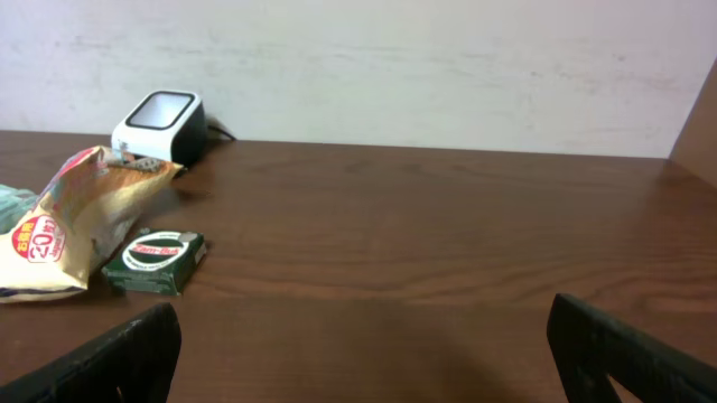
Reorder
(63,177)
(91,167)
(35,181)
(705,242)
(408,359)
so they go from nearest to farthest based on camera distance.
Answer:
(408,359) → (63,177) → (91,167) → (705,242) → (35,181)

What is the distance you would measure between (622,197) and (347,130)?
1.360 feet

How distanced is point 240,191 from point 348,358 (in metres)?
0.278

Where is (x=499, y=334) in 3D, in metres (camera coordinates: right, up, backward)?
(0.118, -0.111, -0.297)

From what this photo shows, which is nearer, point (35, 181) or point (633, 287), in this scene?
point (633, 287)

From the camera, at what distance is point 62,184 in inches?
11.98

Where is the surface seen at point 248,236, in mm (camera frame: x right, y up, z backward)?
(-115, -40, -392)

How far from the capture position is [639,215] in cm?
46.4

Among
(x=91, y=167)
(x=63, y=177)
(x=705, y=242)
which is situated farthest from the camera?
(x=705, y=242)

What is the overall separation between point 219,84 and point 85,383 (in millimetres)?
572

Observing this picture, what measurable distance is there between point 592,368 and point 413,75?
534 mm

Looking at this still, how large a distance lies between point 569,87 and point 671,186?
0.688 ft

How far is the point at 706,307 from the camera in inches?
13.07

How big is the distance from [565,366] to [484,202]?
408 millimetres

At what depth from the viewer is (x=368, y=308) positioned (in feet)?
1.033

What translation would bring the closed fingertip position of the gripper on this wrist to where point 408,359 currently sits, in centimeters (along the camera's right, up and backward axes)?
(4.0, -8.6, -17.9)

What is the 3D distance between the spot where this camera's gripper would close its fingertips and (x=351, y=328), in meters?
0.213

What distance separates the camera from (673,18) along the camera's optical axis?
518mm

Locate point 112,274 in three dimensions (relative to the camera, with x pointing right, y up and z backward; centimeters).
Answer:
(-20.5, -6.3, -30.4)

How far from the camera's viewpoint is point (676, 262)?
0.387 meters

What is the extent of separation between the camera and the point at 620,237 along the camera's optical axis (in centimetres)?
42.1

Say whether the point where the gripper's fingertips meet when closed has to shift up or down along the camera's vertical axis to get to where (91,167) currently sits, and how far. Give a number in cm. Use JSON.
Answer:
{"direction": "up", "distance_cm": 6.5}

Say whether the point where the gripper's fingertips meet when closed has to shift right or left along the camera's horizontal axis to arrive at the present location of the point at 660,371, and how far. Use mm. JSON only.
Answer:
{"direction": "right", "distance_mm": 53}

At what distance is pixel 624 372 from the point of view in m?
0.070

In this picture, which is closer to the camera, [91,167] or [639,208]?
[91,167]

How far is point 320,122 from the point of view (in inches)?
23.61

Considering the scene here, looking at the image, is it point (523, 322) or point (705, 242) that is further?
point (705, 242)
